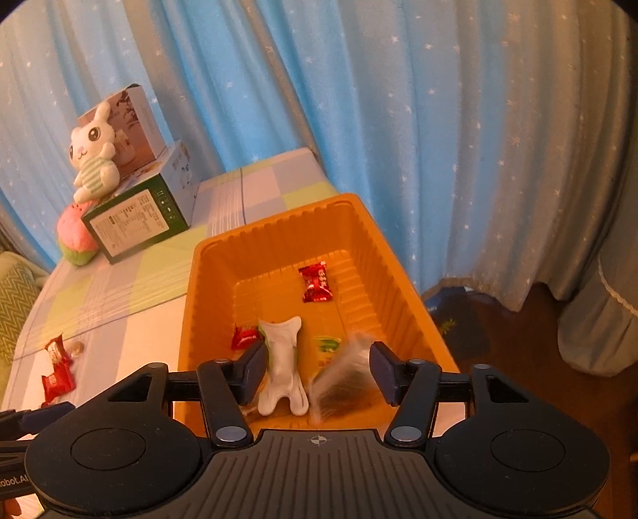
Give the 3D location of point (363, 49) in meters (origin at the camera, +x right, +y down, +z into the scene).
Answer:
(0.106, -0.530, 0.548)

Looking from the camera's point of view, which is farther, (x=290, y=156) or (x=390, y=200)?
(x=390, y=200)

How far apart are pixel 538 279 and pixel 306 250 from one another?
1.198 m

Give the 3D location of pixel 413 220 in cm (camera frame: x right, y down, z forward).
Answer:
(28.5, -16.6, 85.7)

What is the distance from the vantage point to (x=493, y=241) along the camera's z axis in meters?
0.941

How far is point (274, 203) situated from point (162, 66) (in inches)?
18.21

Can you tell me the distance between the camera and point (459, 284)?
1141 millimetres

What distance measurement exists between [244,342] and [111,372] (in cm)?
22.0

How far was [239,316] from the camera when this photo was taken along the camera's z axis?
349 millimetres

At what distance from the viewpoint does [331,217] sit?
1.209 ft

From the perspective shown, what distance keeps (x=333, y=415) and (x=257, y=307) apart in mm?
168

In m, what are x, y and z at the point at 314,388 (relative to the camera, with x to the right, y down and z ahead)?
(-0.003, 0.095, 0.242)

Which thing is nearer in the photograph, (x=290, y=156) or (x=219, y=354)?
(x=219, y=354)

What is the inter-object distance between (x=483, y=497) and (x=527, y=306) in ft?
4.399

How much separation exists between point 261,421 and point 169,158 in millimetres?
517

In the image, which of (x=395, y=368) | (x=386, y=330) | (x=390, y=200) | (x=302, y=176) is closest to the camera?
(x=395, y=368)

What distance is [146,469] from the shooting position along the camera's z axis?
41mm

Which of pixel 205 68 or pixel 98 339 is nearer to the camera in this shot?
pixel 98 339

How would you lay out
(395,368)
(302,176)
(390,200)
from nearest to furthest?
1. (395,368)
2. (302,176)
3. (390,200)

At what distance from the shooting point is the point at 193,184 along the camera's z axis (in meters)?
0.631

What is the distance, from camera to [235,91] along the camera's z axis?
0.665 metres

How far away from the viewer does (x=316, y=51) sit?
1.841ft

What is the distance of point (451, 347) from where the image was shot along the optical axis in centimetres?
103.1
